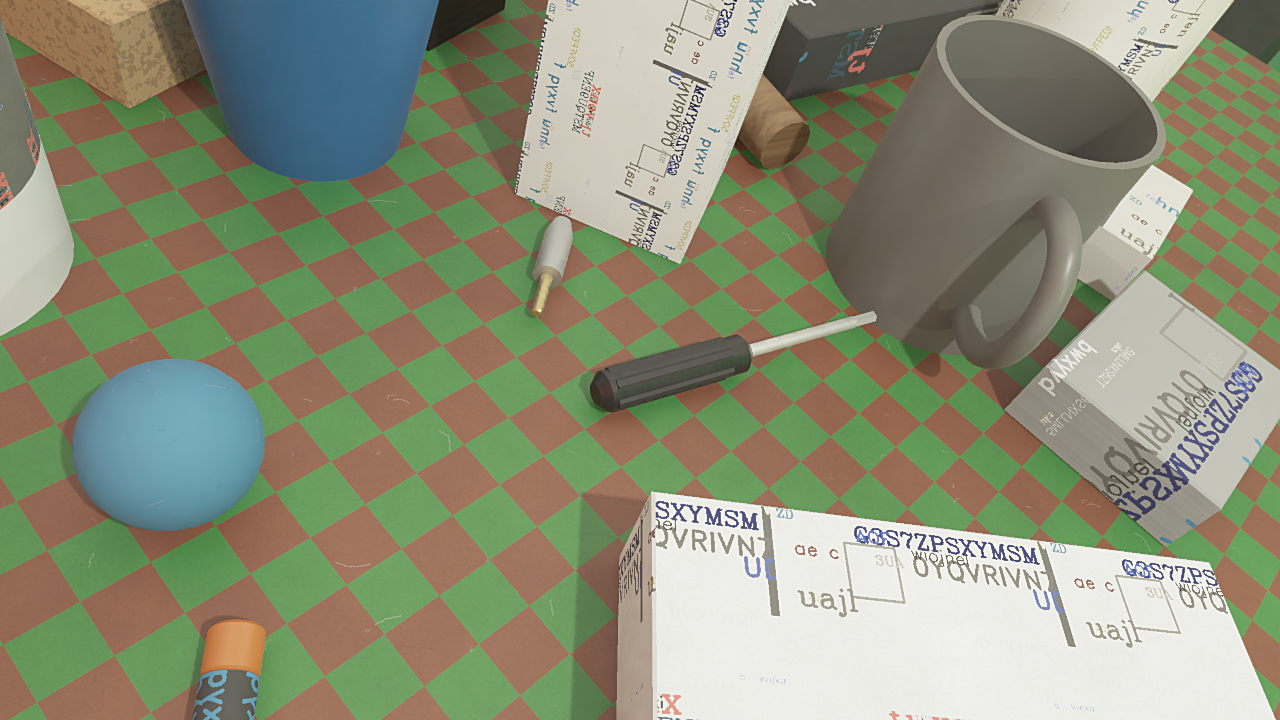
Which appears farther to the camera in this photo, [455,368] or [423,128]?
[423,128]

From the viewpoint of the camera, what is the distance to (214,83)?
302 mm

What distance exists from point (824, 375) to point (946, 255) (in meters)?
0.059

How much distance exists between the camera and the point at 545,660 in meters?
0.239

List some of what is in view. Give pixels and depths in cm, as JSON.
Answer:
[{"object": "plug", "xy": [551, 260], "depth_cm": 31.4}, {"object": "screwdriver", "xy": [696, 365], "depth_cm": 29.6}]

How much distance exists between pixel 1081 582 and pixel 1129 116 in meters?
0.170

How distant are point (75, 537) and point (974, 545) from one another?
0.765 ft

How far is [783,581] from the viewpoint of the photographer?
225 mm

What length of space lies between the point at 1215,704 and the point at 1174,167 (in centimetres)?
33.7

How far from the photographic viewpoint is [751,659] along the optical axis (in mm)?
210

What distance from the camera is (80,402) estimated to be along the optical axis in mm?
252

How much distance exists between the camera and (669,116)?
0.979 ft

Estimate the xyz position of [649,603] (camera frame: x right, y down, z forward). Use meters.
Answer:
(0.002, 0.058, 0.217)

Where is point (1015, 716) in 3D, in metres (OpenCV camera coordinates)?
(0.090, 0.085, 0.218)

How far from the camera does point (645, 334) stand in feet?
1.041

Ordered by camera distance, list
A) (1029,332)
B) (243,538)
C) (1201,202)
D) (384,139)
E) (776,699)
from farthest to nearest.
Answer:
(1201,202), (384,139), (1029,332), (243,538), (776,699)

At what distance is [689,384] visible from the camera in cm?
29.6

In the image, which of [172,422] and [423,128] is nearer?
[172,422]
